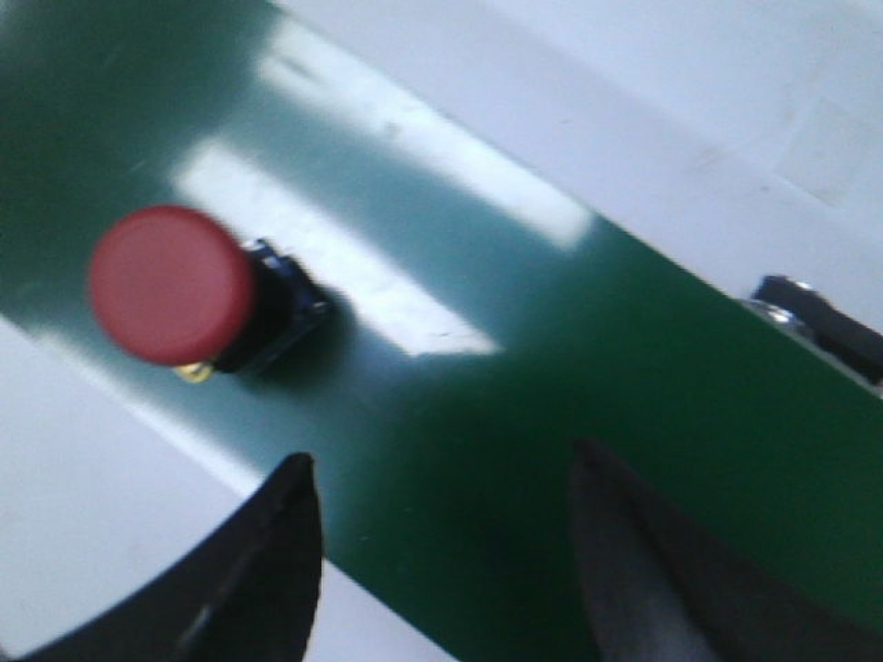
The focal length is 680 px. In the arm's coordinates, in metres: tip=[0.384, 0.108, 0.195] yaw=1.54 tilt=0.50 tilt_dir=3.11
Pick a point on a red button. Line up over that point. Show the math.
Red button: pixel (170, 276)
Going straight down, the gripper lands at: (453, 459)
Gap right in the image ≈ -0.051 m
Gap up in the image ≈ 0.041 m
Image right, in the arm's axes = (cos(yaw), sin(yaw)) = (cos(1.54), sin(1.54)) = (0.031, 1.000)
Image up, in the arm's axes = (-sin(yaw), cos(yaw)) = (-1.000, 0.031)
Move = gap right · image right + gap up · image up = -0.051 · (0.031, 1.000) + 0.041 · (-1.000, 0.031) = (-0.043, -0.050) m
Target = tip + move = (0.384, 0.108) + (-0.043, -0.050) = (0.341, 0.058) m
Length of the move = √((-0.043)² + (-0.050)²) = 0.066 m
Already lined up (within 0.02 m)? 0.066 ≥ 0.02, so no
